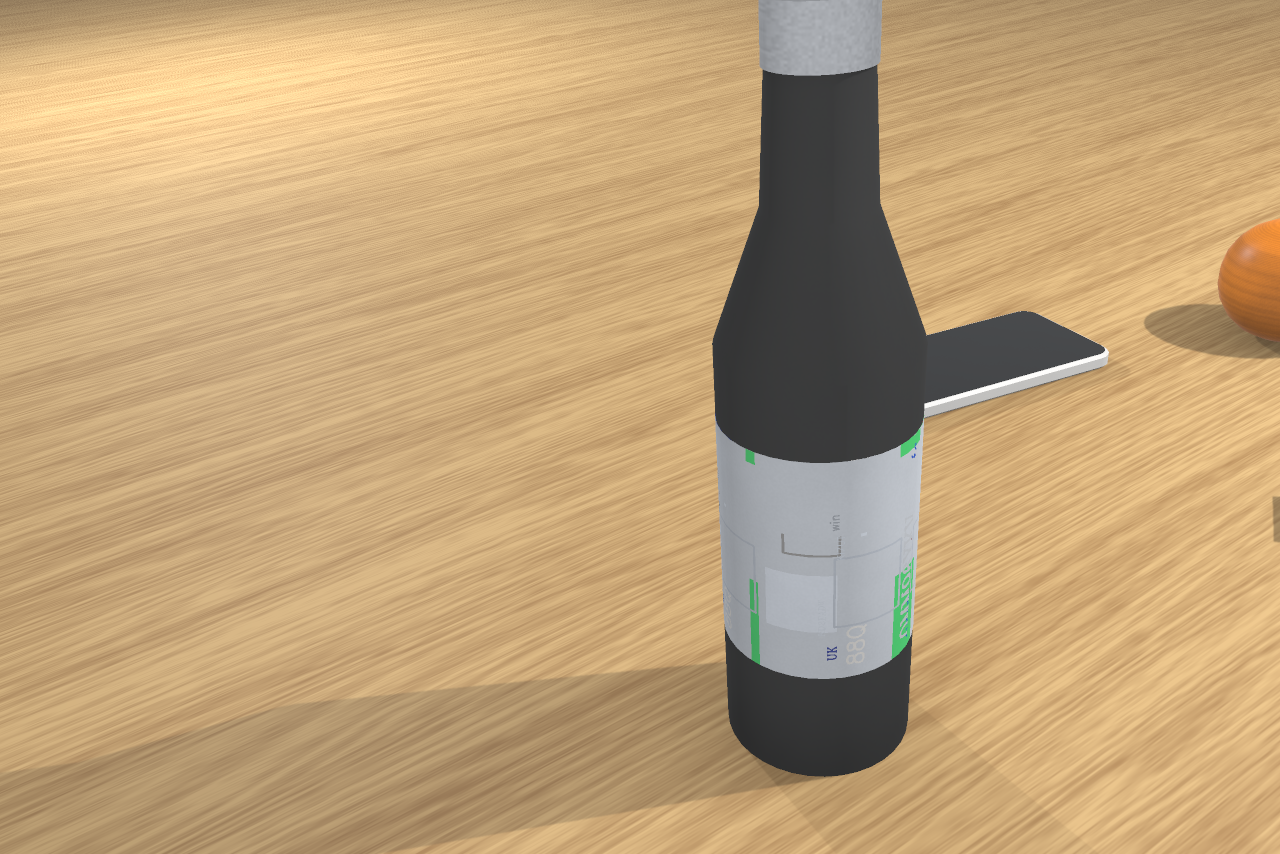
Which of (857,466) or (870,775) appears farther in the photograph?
(870,775)

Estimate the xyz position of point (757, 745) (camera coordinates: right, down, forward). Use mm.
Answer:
(38, 103, 372)

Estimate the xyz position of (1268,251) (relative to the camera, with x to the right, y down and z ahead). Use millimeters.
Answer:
(317, -89, 584)

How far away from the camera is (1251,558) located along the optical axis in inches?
17.70

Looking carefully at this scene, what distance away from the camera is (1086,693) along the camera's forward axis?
0.390 m

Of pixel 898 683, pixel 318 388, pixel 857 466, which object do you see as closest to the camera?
pixel 857 466

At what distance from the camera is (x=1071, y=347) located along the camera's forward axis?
1.987 ft

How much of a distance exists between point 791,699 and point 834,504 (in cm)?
7.2

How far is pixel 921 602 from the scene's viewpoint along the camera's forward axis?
1.443ft

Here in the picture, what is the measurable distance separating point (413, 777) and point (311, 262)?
537 millimetres

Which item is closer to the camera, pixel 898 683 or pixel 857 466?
pixel 857 466

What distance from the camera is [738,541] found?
0.340m

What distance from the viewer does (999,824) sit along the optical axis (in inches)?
13.55

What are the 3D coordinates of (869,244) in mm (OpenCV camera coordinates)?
(59, -47, 298)

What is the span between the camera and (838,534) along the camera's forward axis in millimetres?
322

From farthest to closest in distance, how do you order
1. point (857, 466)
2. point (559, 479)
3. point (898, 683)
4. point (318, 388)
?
point (318, 388), point (559, 479), point (898, 683), point (857, 466)

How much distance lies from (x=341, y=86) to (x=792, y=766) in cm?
121.6

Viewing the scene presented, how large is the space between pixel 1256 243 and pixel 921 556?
0.279 metres

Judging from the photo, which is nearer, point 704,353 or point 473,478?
point 473,478

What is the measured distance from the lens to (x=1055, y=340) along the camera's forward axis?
24.18 inches

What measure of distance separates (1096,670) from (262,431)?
1.369 ft

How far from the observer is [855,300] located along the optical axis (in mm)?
297

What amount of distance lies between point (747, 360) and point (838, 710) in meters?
0.117
